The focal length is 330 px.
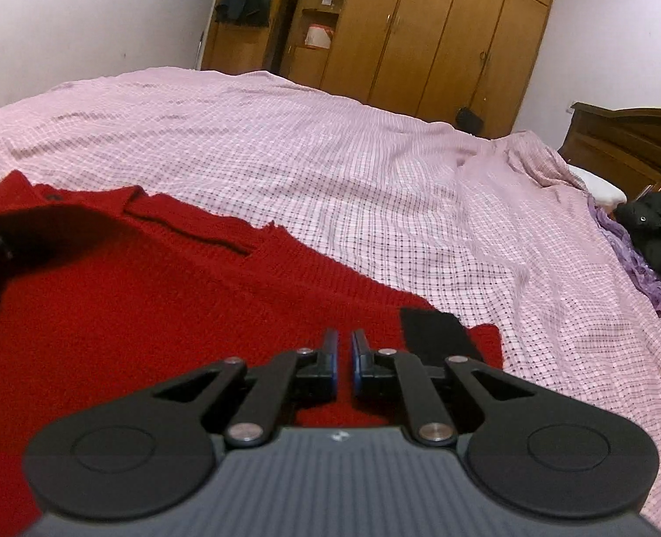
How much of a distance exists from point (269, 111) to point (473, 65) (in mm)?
2255

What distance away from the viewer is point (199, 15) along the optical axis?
92.09 inches

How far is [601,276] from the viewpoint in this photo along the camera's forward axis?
1.047 feet

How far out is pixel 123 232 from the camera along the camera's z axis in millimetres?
175

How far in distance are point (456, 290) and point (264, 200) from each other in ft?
0.643

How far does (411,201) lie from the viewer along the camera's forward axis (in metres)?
0.373

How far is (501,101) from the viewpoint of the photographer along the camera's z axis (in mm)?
2152

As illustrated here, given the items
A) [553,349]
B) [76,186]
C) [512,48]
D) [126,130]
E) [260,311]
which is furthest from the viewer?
[512,48]

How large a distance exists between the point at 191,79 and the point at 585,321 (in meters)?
1.203

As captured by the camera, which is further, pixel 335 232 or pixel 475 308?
pixel 335 232

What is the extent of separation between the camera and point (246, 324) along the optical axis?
0.535ft

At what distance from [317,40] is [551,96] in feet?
6.274

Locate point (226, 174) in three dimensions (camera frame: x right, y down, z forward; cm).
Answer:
(-11.1, -9.9, 32.6)

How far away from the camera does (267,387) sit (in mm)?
76

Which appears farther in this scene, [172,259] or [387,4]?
[387,4]

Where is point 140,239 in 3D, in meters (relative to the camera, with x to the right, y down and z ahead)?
(-0.117, -0.017, 0.176)

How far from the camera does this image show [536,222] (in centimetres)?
45.5

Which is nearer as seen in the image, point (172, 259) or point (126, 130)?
point (172, 259)

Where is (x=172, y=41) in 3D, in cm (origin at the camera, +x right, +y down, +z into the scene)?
(-148.9, -208.0, 221.0)

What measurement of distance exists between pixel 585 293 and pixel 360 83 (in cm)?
247.7

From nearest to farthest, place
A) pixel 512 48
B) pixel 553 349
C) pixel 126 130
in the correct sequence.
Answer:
pixel 553 349
pixel 126 130
pixel 512 48

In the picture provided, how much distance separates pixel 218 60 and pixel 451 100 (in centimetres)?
231.9

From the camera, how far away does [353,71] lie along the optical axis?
2.242m
